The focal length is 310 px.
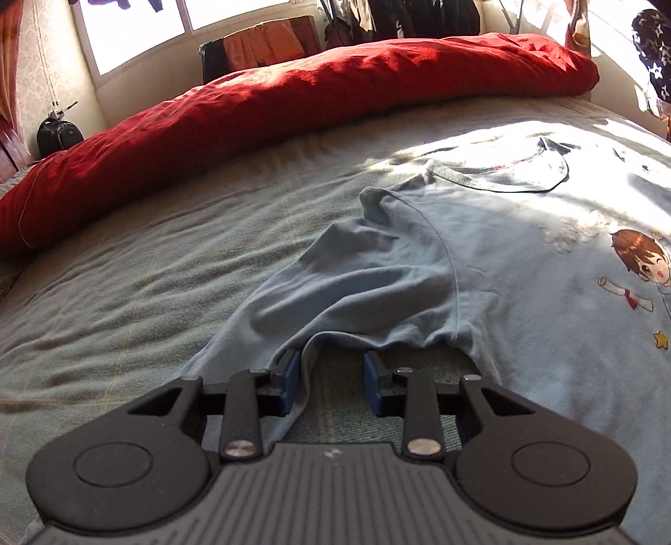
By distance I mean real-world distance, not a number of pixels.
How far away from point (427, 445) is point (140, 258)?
1.217 feet

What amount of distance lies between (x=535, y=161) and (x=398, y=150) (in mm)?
181

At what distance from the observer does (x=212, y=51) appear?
121.2cm

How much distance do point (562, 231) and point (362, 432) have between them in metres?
0.21

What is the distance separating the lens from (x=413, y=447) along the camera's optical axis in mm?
62

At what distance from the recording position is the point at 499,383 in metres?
0.13

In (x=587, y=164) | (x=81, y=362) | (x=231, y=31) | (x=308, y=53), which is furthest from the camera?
(x=231, y=31)

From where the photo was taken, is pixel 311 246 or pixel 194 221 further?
pixel 194 221

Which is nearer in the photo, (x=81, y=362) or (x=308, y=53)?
(x=81, y=362)

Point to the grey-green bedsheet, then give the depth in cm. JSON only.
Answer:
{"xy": [146, 259], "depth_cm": 31.7}

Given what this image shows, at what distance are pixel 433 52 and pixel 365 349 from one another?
0.63 m

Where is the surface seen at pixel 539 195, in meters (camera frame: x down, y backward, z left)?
(-0.082, -0.239, -0.195)

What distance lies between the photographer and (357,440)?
0.428ft

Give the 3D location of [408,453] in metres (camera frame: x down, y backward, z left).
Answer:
(0.038, -0.061, -0.017)

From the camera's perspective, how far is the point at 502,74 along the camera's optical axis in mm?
502

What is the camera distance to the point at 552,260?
0.582 feet

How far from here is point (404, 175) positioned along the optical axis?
32.2cm

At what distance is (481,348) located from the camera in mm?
139
